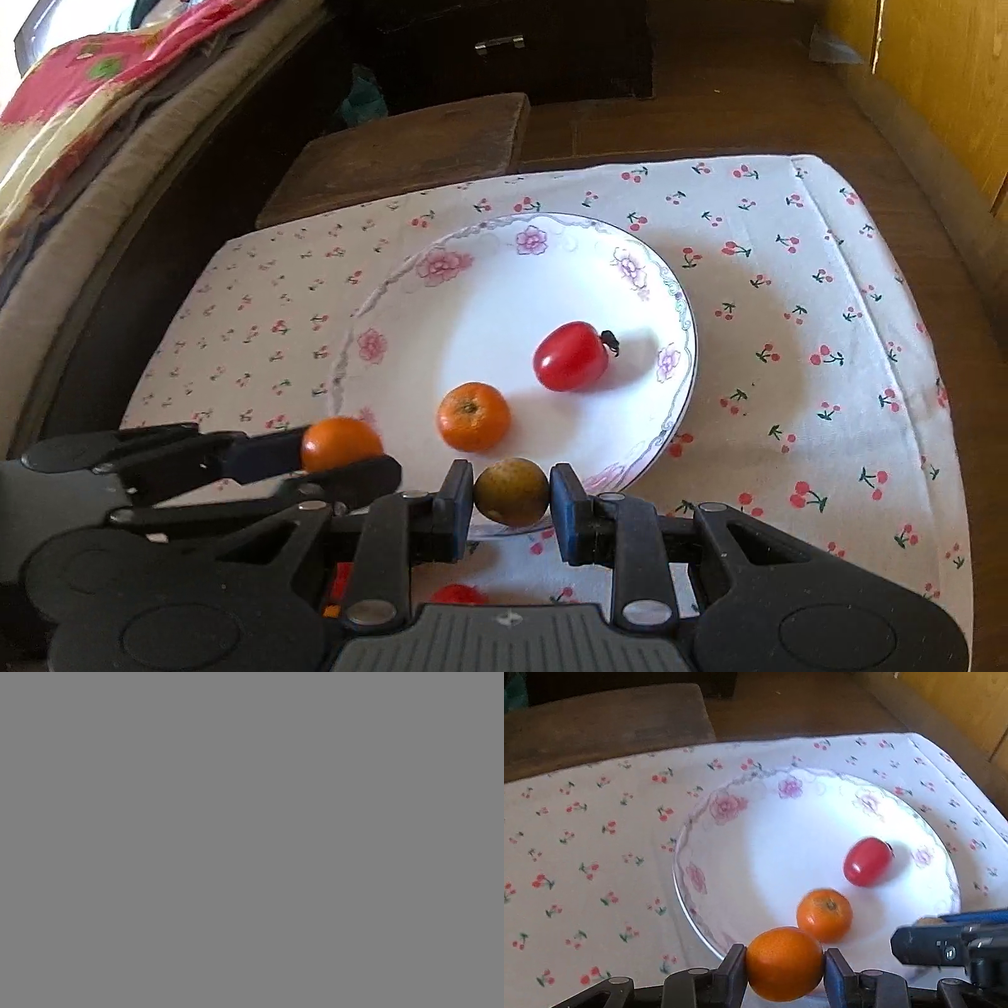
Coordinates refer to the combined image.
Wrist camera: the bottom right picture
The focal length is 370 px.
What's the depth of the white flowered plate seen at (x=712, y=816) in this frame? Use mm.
246 mm
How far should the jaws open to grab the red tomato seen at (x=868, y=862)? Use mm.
30 mm
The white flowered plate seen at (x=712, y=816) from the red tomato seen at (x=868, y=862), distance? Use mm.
110 mm
